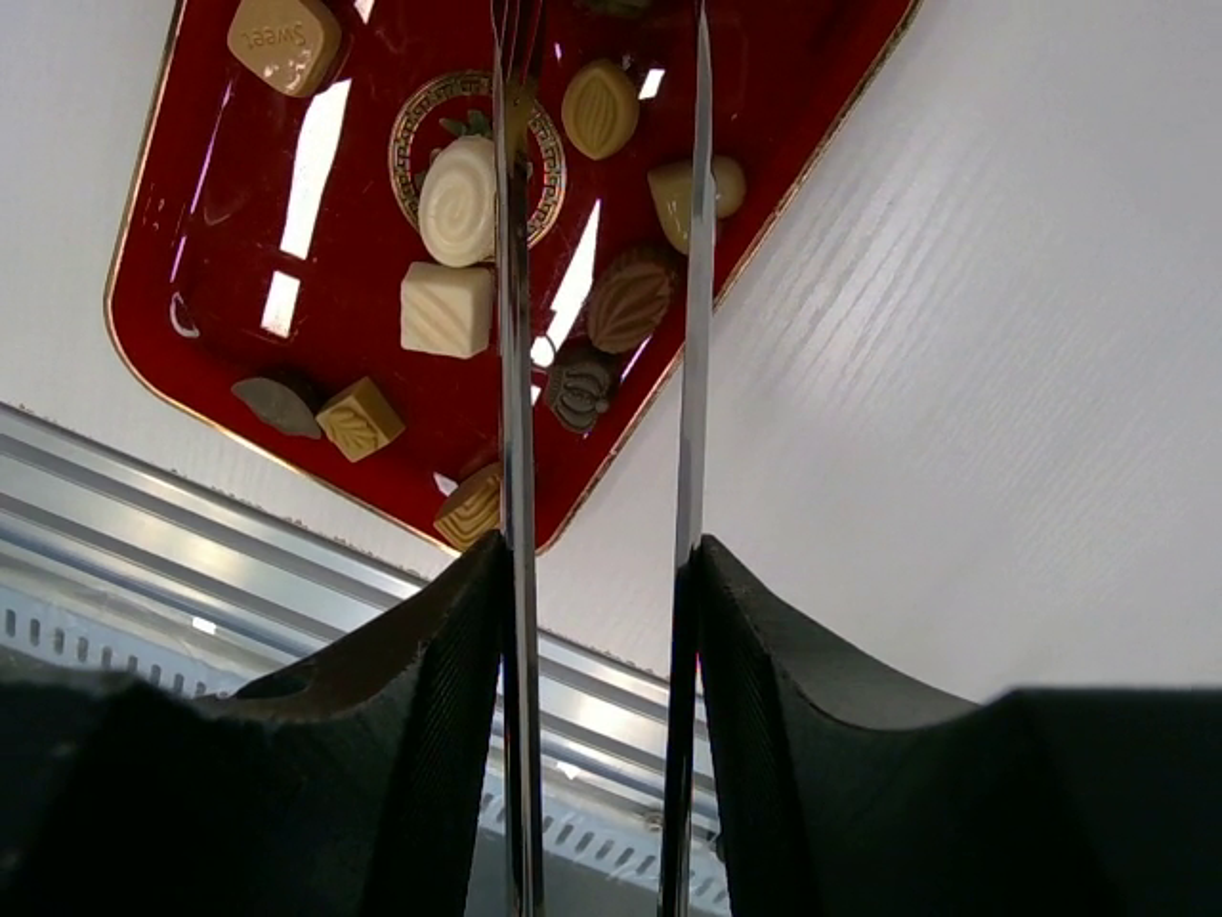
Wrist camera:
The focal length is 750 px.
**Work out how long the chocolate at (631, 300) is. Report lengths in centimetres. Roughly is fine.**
4 centimetres.

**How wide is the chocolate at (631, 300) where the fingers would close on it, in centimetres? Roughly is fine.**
2 centimetres.

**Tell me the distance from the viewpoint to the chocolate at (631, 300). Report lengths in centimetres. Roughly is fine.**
23 centimetres.

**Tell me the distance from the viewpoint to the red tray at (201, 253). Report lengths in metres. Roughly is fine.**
0.25 metres.

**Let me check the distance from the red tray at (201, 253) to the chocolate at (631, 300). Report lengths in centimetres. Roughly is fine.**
14 centimetres.

